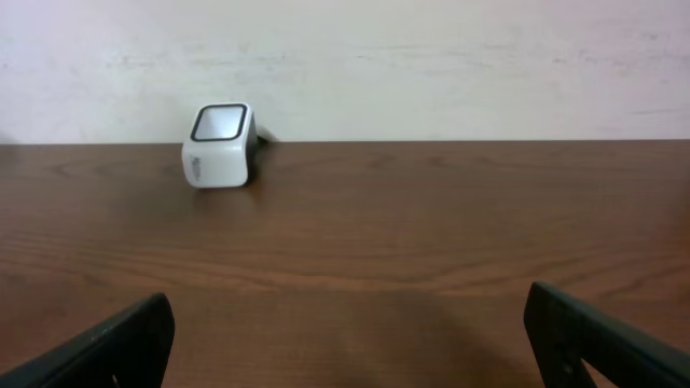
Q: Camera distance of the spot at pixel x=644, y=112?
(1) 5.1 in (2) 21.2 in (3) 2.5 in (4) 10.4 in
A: 2
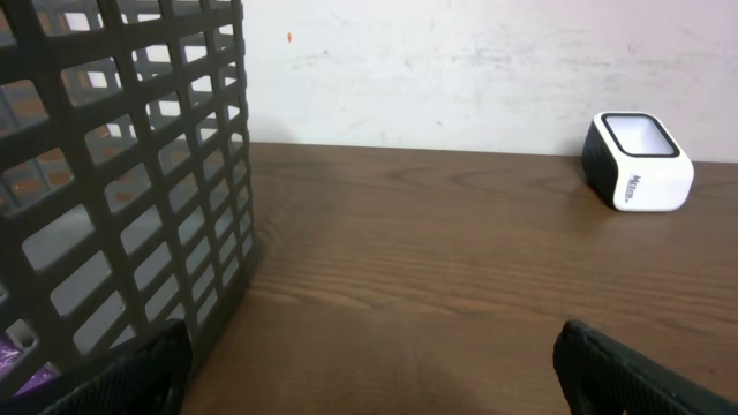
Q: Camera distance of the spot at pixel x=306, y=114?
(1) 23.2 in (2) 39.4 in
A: 1
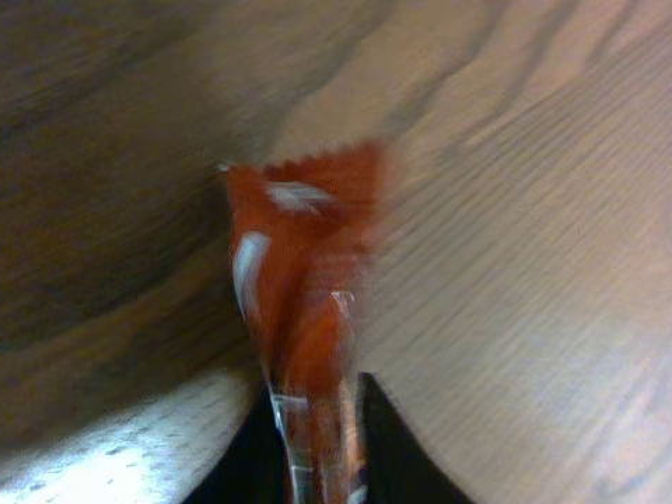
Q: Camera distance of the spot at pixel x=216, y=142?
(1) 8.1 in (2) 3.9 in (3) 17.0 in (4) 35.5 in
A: 2
